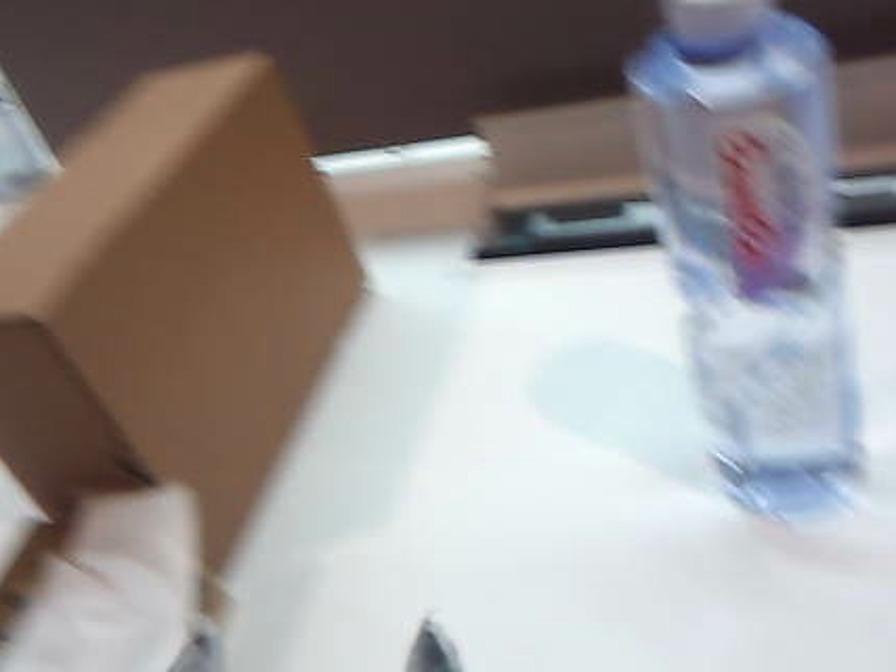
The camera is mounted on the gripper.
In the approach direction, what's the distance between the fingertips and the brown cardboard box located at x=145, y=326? The brown cardboard box located at x=145, y=326 is 0.295 meters ahead.
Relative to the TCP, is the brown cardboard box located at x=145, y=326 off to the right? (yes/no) No.
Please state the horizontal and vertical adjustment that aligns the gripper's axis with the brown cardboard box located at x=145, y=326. To line the gripper up with the brown cardboard box located at x=145, y=326 in its own frame, it should move 0.120 meters to the left and 0.172 meters down.
